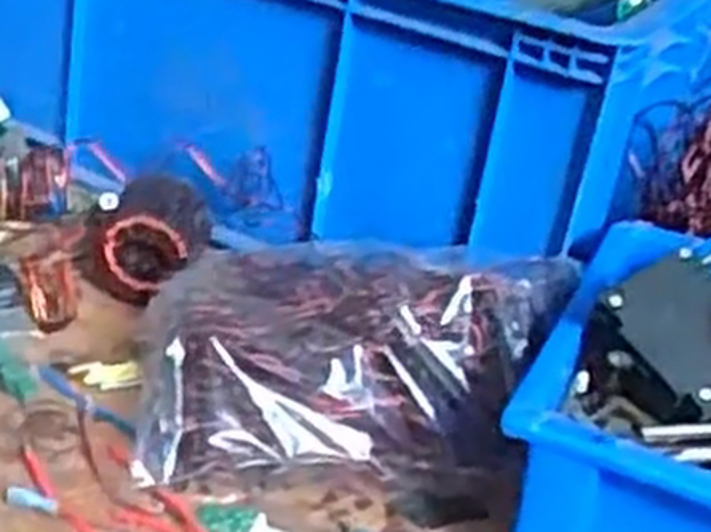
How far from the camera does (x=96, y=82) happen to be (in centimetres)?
75.5

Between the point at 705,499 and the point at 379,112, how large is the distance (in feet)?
0.942

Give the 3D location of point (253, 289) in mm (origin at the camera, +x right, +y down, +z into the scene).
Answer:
(-50, 12, 603)

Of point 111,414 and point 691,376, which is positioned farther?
point 111,414

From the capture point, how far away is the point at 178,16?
70.9 centimetres

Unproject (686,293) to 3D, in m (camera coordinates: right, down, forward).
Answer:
(0.138, 0.011, 0.546)

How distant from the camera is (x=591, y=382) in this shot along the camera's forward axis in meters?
0.545

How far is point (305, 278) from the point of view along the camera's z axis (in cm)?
60.6

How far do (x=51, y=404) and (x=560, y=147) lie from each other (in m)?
0.275

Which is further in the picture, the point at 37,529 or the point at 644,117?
the point at 644,117

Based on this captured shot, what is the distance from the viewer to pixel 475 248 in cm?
63.9

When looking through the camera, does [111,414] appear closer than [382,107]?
Yes

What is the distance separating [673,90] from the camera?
2.279ft

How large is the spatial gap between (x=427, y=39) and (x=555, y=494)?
0.250m

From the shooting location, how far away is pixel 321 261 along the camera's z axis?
0.615 meters

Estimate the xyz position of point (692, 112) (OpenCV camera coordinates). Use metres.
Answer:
(0.186, -0.086, 0.712)

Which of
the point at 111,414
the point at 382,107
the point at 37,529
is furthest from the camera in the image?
the point at 382,107

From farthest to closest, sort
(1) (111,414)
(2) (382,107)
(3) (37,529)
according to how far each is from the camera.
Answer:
(2) (382,107) → (1) (111,414) → (3) (37,529)

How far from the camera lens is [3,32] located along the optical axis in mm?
775

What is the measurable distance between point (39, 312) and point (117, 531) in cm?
17.6

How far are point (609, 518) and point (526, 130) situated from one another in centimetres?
20.5

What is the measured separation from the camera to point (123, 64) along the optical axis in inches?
29.24

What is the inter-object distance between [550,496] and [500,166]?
0.191 meters
